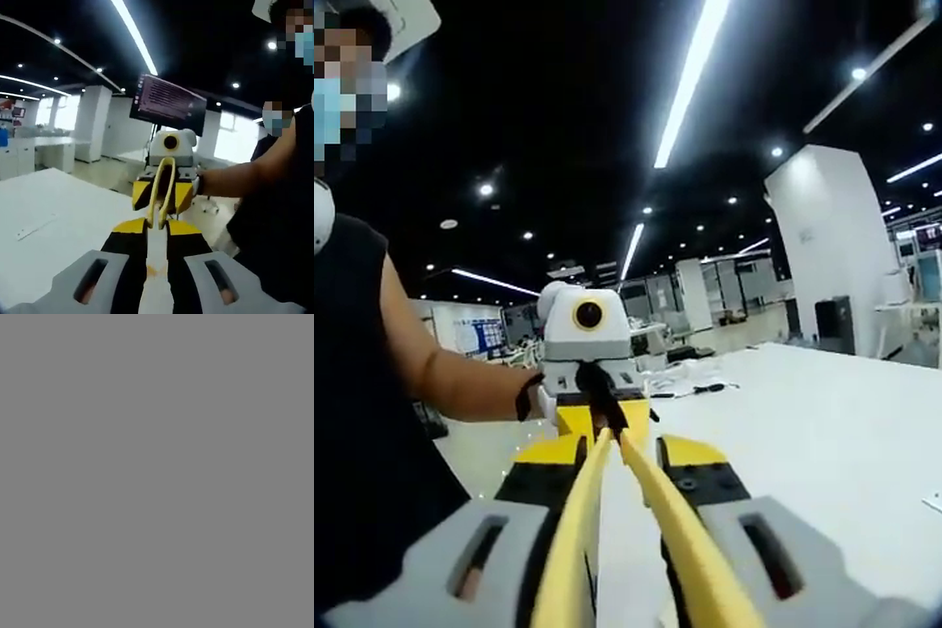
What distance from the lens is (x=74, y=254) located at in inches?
13.05

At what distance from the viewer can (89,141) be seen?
391.9cm

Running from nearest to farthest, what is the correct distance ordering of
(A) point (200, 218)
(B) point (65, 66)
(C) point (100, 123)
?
(A) point (200, 218), (B) point (65, 66), (C) point (100, 123)

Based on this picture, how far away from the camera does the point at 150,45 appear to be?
2008mm

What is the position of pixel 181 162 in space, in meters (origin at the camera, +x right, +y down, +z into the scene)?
(0.042, 0.008, 0.237)

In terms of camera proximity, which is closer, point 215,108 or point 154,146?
point 154,146

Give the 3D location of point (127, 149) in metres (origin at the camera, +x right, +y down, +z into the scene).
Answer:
(-1.054, -0.274, 4.954)

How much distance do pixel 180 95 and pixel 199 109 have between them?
0.21 metres

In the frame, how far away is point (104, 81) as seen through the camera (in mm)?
3844

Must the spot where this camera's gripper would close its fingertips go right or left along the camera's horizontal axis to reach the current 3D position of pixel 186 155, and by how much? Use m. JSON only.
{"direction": "right", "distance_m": 0.054}

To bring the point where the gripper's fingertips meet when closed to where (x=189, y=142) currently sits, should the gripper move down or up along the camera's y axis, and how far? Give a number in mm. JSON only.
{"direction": "up", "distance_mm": 78}

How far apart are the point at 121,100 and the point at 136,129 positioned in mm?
1335

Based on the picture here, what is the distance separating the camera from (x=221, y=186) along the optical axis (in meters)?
0.30

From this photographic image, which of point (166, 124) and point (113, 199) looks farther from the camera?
point (166, 124)

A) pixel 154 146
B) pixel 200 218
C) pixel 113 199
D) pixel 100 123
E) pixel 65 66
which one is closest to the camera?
pixel 154 146

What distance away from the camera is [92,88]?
3825mm

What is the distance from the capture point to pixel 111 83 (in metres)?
3.62

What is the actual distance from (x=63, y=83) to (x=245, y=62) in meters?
5.63

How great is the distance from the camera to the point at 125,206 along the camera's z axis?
79.1 cm

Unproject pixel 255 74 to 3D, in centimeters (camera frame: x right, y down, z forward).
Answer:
(210.0, -175.9, 199.6)

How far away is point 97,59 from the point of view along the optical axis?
249.5cm

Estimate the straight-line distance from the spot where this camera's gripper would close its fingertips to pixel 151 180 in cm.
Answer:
6.2

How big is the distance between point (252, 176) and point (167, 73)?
3.44 m

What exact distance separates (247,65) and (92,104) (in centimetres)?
435.4

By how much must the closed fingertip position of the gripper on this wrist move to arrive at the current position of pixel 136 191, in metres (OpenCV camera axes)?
(-0.019, -0.015, 0.025)

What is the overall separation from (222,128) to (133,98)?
440.3 centimetres

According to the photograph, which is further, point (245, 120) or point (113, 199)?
point (245, 120)
